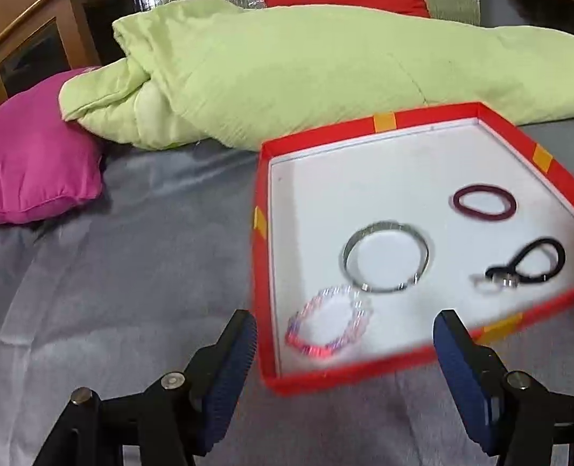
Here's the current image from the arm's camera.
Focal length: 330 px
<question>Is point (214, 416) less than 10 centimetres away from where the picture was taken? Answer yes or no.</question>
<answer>Yes.</answer>
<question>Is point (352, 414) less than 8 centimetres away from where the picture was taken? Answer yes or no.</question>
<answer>No.</answer>
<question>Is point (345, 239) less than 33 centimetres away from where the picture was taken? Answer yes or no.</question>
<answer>Yes.</answer>
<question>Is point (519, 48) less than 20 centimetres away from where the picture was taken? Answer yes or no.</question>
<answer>No.</answer>
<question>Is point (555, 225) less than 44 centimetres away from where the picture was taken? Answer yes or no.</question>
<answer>Yes.</answer>
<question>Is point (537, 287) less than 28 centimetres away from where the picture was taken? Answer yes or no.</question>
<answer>Yes.</answer>
